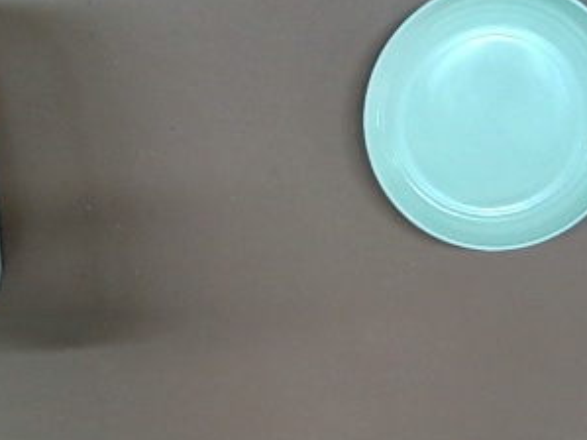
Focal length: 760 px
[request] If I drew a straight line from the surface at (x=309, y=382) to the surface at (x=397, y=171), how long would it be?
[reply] 0.192 m
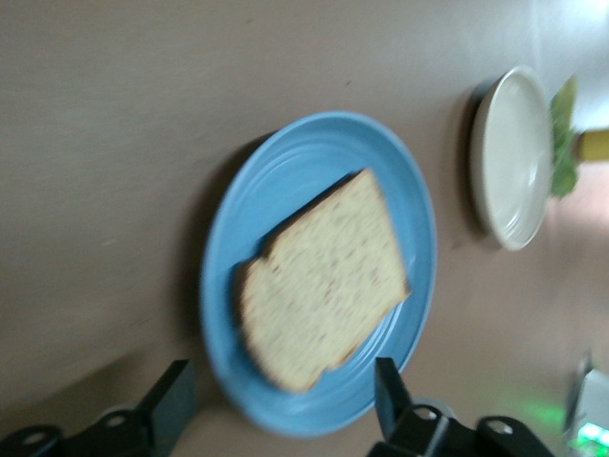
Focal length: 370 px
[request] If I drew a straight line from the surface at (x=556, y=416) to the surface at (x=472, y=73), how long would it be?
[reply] 0.643 m
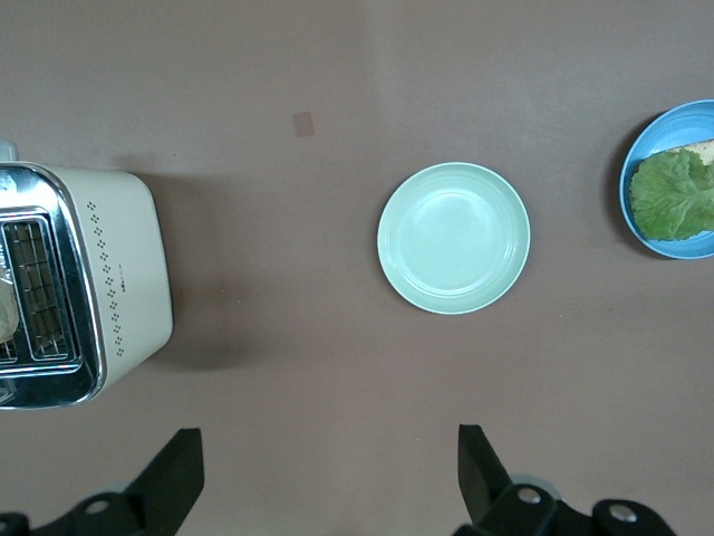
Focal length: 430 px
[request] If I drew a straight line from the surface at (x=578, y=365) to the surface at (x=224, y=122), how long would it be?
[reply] 0.592 m
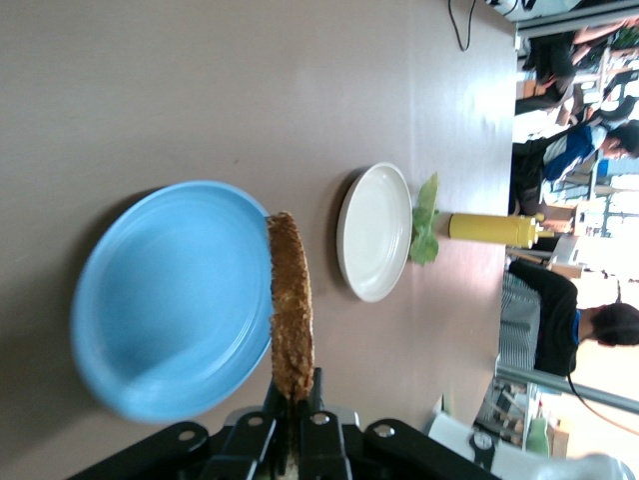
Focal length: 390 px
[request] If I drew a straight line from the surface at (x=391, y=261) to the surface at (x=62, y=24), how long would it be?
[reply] 0.516 m
